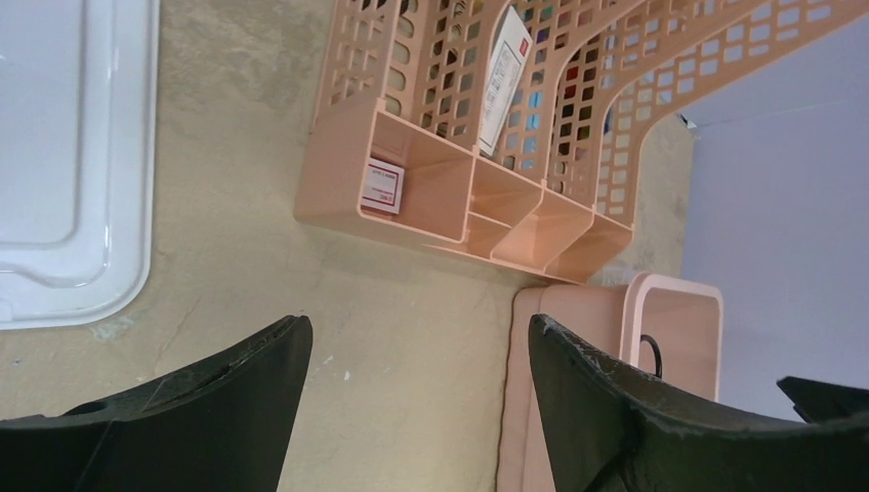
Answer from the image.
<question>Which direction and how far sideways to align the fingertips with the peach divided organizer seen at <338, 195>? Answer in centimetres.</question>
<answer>Roughly 5.3 cm to the left.</answer>
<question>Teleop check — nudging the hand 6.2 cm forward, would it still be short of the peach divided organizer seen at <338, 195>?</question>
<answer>Yes.</answer>
